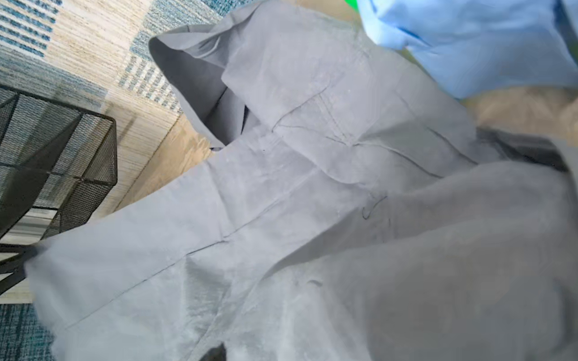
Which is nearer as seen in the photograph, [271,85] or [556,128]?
[556,128]

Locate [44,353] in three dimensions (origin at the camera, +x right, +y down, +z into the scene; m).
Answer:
(-0.492, 0.333, 0.680)

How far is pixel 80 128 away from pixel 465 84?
1.934ft

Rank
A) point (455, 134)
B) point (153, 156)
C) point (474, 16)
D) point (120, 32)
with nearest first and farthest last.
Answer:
point (474, 16), point (455, 134), point (120, 32), point (153, 156)

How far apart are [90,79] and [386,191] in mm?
531

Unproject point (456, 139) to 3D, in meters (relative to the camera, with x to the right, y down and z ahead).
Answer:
(0.110, -0.025, 0.185)

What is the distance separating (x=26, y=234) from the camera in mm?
769

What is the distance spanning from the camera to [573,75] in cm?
13.3

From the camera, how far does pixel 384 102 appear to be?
0.741ft

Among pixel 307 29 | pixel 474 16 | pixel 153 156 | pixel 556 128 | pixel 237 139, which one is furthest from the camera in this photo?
pixel 153 156

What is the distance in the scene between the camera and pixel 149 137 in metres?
0.650

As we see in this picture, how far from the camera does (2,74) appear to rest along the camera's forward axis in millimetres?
520

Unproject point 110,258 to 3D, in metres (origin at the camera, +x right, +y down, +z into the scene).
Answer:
(-0.198, 0.084, 0.373)

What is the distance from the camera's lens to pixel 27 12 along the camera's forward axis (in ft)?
1.517

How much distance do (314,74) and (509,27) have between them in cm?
17.3

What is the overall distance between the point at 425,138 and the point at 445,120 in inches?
0.65

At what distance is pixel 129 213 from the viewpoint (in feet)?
1.256

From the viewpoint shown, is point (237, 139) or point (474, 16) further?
point (237, 139)

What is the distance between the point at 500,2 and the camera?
0.107m

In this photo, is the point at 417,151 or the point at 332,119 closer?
the point at 417,151

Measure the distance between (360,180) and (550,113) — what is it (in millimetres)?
124

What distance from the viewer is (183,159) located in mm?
534

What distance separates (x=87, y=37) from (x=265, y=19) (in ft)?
1.068
